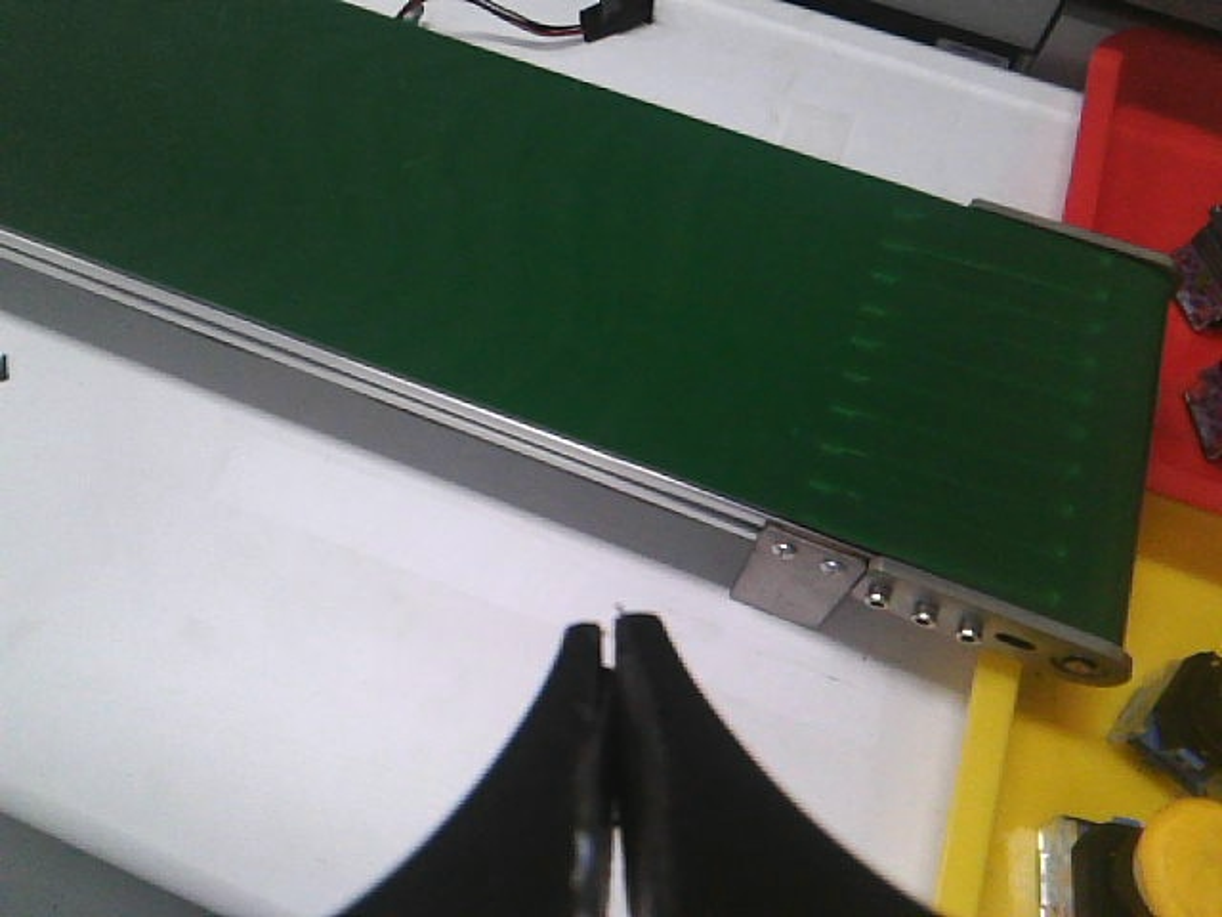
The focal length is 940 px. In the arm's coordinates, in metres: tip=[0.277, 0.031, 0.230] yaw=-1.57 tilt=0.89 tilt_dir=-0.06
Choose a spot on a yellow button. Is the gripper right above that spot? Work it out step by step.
Yellow button: at (1177, 860)
Spot straight below the gripper: (578, 876)
Gap right in the image ~ 0.153 m
Gap up in the image ~ -0.004 m
Image right, in the arm's axes = (cos(yaw), sin(yaw)) = (cos(-1.57), sin(-1.57)) = (0.001, -1.000)
Image up, in the arm's axes = (-sin(yaw), cos(yaw)) = (1.000, 0.001)
Move = gap right * image right + gap up * image up = 0.153 * (0.001, -1.000) + (-0.004) * (1.000, 0.001) = (-0.004, -0.153) m
New position = tip + move = (0.277, 0.031) + (-0.004, -0.153) = (0.273, -0.122) m
Length of the move = sqrt((-0.004)**2 + (-0.153)**2) = 0.153 m
Lined up (within 0.02 m)? 0.153 >= 0.02, so no
